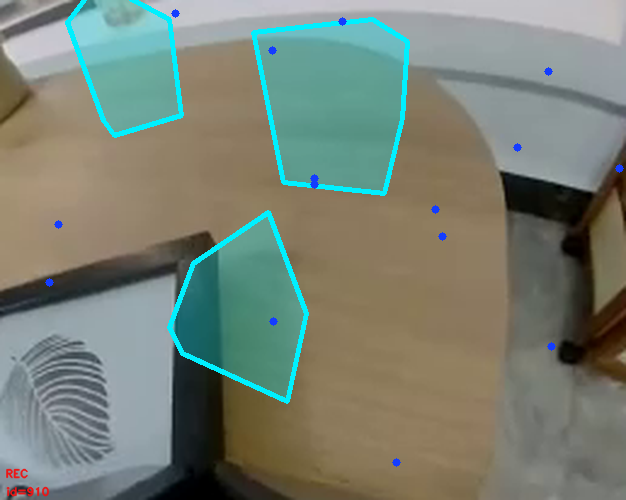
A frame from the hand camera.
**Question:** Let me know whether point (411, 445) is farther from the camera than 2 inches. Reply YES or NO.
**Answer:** YES

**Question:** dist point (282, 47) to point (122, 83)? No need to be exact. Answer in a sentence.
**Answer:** I get 7 inches.

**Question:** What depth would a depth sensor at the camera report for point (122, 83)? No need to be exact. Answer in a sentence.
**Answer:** The depth is 13 inches.

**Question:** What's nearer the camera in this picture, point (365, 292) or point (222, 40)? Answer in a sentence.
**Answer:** Point (365, 292) sits closer.

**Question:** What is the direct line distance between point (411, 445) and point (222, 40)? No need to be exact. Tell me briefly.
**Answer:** Straight line: 29 inches.

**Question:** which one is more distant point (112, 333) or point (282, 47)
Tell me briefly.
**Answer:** Point (282, 47), I'd say.

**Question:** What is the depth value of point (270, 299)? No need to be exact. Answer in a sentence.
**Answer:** It's about 6 inches away.

